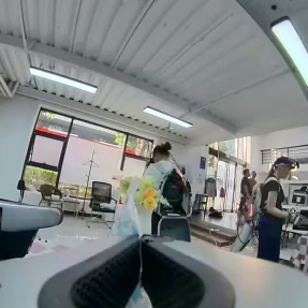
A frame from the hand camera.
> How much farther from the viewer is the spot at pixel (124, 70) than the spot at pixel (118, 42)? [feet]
about 2 ft
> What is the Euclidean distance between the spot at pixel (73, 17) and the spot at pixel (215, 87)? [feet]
about 8 ft
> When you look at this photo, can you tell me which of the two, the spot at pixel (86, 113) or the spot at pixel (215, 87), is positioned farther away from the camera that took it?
the spot at pixel (86, 113)
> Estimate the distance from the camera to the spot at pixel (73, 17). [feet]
about 5 ft
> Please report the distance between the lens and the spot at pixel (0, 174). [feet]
about 10 ft
